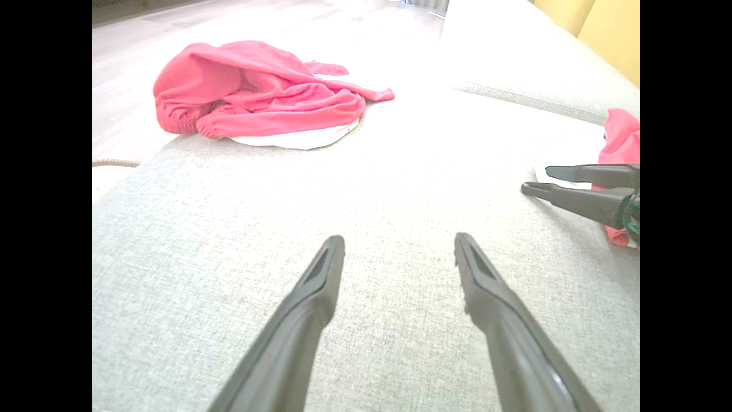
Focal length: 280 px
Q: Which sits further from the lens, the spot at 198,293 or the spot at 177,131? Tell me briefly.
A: The spot at 177,131 is more distant.
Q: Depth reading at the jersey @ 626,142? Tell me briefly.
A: Its depth is about 23.7 cm.
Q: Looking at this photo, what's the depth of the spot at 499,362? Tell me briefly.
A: Roughly 6.4 cm from the viewpoint.
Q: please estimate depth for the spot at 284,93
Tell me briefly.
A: About 25.7 cm.
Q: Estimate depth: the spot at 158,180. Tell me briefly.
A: 23.5 cm or so.
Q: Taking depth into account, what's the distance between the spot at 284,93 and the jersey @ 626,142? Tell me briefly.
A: The distance is about 32.3 cm.
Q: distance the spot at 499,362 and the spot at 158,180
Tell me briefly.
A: roughly 26.6 cm
